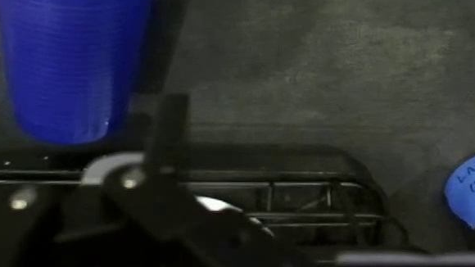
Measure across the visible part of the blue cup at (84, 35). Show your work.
Physical size ~ 6.6 cm
Endpoints: (1, 35), (143, 35)
Apparent size = 143 - 1 = 142 px
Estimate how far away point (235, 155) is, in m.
0.385
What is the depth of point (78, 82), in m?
0.290
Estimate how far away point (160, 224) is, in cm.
9.7
